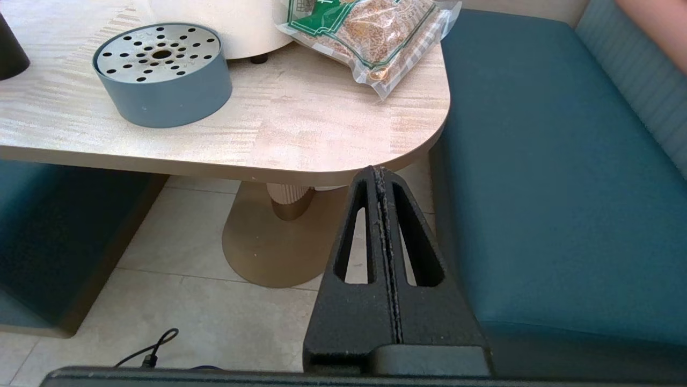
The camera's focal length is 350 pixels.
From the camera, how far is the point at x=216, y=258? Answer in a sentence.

Its depth is about 101.2 cm.

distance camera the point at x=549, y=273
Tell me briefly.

Looks like 57.3 cm.

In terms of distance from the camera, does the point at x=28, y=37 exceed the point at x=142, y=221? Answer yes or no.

no

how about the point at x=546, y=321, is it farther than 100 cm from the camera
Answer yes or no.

no

